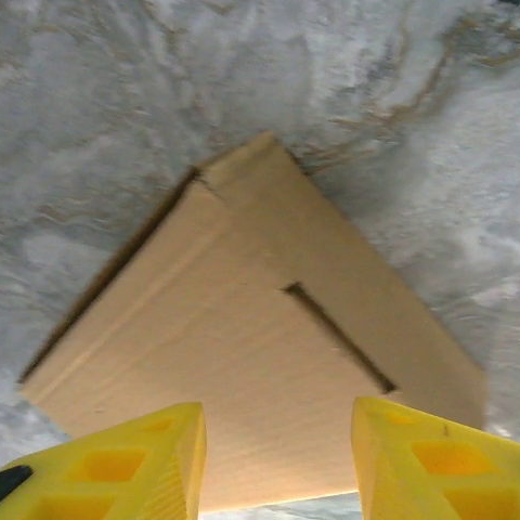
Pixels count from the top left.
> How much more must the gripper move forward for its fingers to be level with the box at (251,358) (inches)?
3.1 in
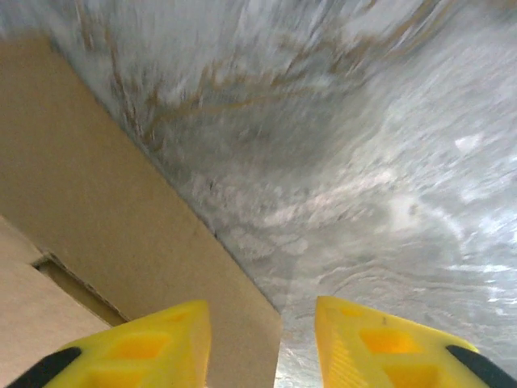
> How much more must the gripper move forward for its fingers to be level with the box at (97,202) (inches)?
0.6 in
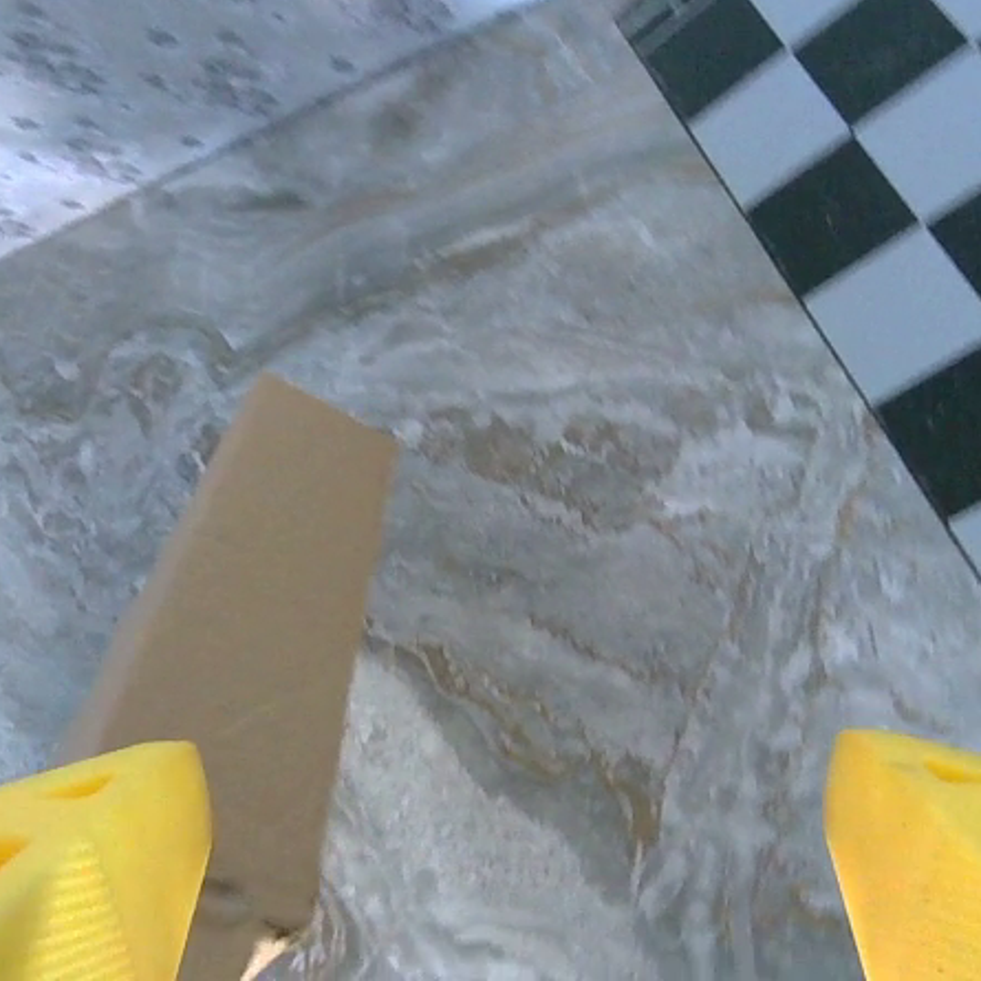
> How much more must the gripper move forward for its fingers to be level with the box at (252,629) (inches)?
3.9 in
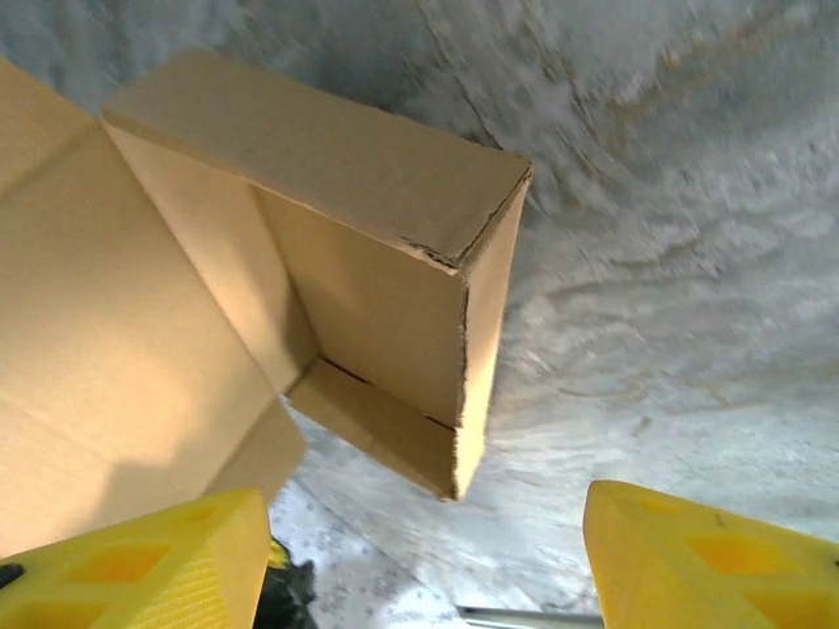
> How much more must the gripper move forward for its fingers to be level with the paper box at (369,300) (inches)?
8.7 in
